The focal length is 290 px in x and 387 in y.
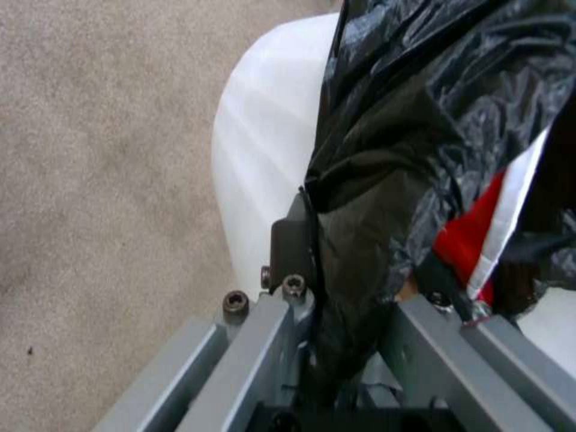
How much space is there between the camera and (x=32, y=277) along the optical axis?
36.3 cm

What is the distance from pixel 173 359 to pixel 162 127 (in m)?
0.505

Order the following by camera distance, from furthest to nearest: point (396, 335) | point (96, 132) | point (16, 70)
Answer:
point (96, 132) → point (16, 70) → point (396, 335)

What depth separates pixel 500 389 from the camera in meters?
0.063

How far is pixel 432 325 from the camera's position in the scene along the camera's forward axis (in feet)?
0.263

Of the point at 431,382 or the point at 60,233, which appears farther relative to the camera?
the point at 60,233

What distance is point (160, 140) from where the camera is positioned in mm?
512

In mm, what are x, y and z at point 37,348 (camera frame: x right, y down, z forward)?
(-314, 125, 361)

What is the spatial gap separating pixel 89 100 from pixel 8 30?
9.8 centimetres

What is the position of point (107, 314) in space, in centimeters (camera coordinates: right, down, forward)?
(-26.4, 10.8, 42.4)

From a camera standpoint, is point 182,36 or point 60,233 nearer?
point 60,233

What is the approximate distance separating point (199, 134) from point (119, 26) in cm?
18.3

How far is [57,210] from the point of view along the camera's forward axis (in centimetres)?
39.0

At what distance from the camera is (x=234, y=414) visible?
0.060 m

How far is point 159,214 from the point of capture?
1.629 feet

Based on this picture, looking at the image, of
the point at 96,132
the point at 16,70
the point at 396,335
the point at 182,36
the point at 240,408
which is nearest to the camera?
the point at 240,408

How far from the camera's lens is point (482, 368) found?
6.8cm

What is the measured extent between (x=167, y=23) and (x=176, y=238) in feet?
0.992

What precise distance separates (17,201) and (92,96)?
0.491ft

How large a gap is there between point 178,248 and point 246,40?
413 mm

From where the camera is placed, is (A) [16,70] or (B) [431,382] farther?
(A) [16,70]

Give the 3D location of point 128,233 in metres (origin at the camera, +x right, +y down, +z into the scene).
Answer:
(-0.250, 0.021, 0.455)

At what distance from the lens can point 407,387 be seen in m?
0.085
